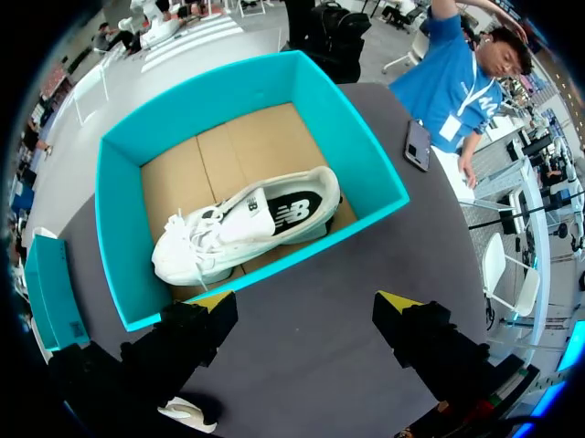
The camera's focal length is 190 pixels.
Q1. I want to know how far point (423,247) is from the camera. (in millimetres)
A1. I'd estimate 348 mm.

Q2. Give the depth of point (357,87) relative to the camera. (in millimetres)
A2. Looks like 409 mm.

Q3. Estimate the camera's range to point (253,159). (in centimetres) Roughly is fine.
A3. Around 32 cm.

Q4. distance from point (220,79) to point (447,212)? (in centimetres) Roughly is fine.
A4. My estimate is 54 cm.

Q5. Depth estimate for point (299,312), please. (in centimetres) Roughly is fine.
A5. 29 cm.

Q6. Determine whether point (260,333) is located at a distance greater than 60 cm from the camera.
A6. No.

